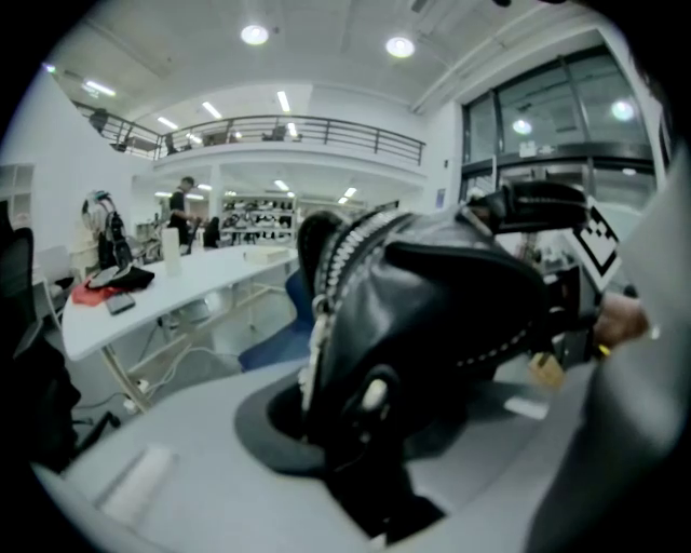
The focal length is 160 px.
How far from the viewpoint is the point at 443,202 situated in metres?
3.081

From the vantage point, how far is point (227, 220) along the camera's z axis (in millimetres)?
3212

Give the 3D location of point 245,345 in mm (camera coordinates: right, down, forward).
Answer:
(-818, 558, 1141)

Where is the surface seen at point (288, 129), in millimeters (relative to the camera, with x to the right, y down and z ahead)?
(-1367, -3493, 2953)

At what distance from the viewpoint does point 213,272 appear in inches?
22.54

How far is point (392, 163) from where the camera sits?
336.9 cm

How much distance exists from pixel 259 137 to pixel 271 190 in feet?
5.753

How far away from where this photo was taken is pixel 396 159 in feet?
10.979

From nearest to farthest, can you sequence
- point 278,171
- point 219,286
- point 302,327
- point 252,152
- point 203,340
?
1. point 219,286
2. point 302,327
3. point 203,340
4. point 252,152
5. point 278,171

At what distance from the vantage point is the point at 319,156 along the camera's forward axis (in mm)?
3166

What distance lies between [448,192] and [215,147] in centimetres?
534.3

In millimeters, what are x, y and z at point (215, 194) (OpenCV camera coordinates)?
(-3052, -1899, 2952)

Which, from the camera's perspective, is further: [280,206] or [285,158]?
[280,206]

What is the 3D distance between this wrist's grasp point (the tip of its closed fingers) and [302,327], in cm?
76.6

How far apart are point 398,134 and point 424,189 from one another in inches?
61.86

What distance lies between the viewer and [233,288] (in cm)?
81.3

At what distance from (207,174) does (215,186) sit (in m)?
0.517

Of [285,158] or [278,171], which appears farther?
[278,171]

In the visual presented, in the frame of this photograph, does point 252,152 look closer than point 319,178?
Yes

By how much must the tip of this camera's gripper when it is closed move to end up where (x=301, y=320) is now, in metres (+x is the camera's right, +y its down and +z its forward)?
(-0.247, 0.181, 0.725)

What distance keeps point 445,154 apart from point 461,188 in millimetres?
858

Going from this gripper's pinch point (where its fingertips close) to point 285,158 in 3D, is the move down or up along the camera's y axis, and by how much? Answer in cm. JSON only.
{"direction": "up", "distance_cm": 269.9}

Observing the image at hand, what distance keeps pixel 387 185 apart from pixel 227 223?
4148 millimetres

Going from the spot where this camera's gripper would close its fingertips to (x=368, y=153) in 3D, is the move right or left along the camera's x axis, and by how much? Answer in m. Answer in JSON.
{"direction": "right", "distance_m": 0.503}

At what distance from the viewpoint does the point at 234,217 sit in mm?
3264

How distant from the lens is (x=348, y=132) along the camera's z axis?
313.8cm

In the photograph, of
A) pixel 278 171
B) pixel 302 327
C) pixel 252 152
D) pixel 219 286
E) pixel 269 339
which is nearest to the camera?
pixel 219 286
